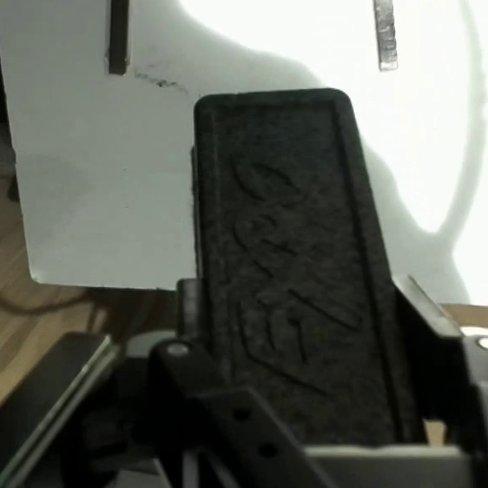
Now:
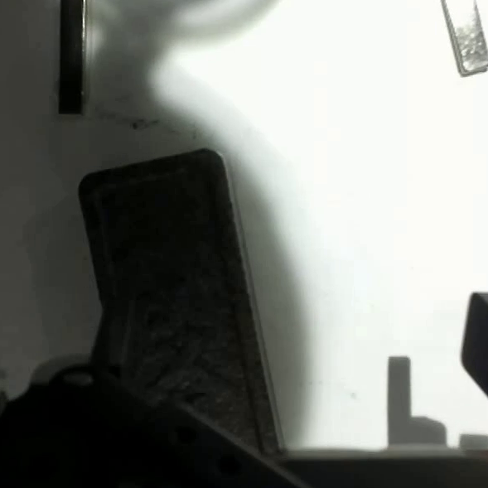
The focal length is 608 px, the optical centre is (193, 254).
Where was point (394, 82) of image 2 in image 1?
[336, 72]
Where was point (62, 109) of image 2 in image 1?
[111, 70]
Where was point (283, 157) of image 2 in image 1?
hidden
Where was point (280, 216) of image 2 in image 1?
hidden
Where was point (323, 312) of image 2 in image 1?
hidden
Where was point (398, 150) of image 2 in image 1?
hidden
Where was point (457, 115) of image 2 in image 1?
[374, 99]
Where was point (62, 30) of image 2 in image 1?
[111, 10]
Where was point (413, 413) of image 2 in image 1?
hidden
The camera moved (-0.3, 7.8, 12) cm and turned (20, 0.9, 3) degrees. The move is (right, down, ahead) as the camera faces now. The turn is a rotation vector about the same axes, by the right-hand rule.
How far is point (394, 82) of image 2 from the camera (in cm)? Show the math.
Match in image 1: (336, 72)
Lens distortion: small
Corrected for the turn = (336, 72) rotated by (-20, -0.9, -3) degrees = (316, 283)
Disparity in y = 283 - 82 = 201 px
Pixels from centre = 283 - 254 = 29 px
Depth = (focal length * move down - pixels from centre * move ahead) / disparity = (608 * 7.8 - 29 * 12) / 201 = (4742.4 - 348) / 201 = 4394.4 / 201 = 21.9 cm
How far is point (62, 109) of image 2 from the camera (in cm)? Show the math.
Match in image 1: (111, 70)
Lens distortion: small
Corrected for the turn = (111, 70) rotated by (-20, -0.9, -3) degrees = (101, 292)
Disparity in y = 292 - 109 = 183 px
Pixels from centre = 292 - 254 = 38 px
Depth = (focal length * move down - pixels from centre * move ahead) / disparity = (608 * 7.8 - 38 * 12) / 183 = (4742.4 - 456) / 183 = 4286.4 / 183 = 23.4 cm
